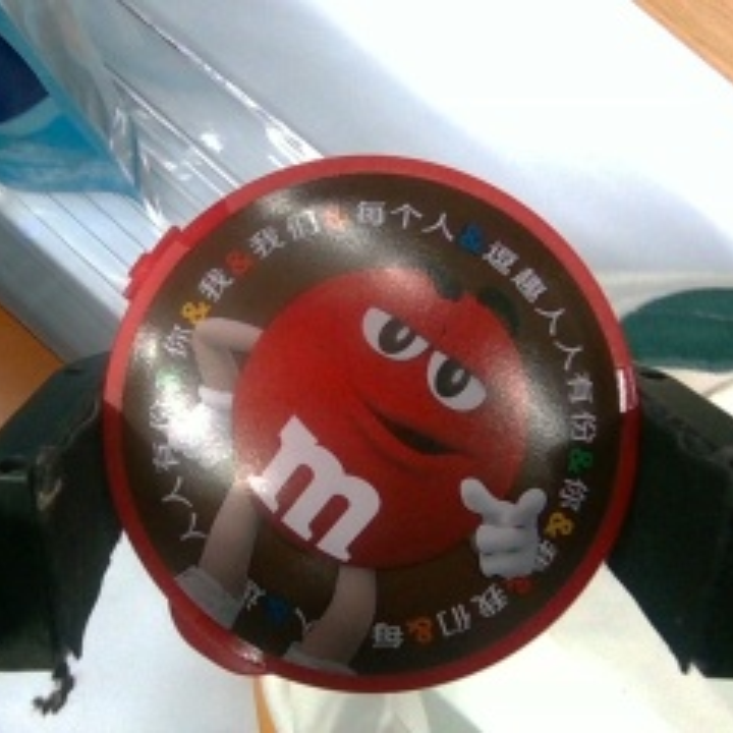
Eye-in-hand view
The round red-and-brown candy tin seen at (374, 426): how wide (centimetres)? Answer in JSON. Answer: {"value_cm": 6.7}
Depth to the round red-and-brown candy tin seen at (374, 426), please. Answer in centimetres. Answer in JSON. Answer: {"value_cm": 8.4}
